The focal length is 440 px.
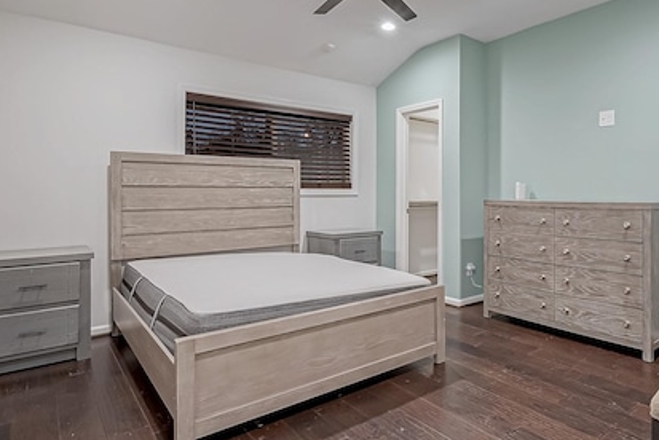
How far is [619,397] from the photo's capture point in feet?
7.62

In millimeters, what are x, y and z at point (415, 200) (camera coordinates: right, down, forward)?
(1136, -268, 5578)

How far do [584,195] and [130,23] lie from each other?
13.1ft

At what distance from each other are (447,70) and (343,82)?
1301 millimetres

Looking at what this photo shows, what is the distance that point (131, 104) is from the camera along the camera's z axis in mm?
3892

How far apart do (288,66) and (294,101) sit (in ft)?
1.20

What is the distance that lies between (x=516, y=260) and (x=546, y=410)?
61.3 inches

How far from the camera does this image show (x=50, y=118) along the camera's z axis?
141 inches

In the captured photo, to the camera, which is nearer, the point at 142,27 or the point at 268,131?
the point at 142,27

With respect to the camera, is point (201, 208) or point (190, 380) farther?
point (201, 208)

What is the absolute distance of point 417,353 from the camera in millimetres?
2791

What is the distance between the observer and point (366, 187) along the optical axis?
17.3 feet

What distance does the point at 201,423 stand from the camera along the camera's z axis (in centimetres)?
211

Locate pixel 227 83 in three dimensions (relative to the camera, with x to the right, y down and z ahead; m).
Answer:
(-0.96, -1.33, 4.34)

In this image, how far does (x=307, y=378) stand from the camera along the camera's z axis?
94.0 inches

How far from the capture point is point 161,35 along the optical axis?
3863 millimetres

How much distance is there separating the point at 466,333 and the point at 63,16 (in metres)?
3.94

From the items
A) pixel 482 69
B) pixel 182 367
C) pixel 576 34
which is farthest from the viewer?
pixel 482 69

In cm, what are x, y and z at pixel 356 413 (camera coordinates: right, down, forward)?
(16, 101, 238)

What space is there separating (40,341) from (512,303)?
342 centimetres

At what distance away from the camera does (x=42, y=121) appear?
356cm

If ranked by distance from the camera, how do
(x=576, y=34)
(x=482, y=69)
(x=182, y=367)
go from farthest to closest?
(x=482, y=69)
(x=576, y=34)
(x=182, y=367)

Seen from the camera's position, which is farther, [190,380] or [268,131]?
[268,131]
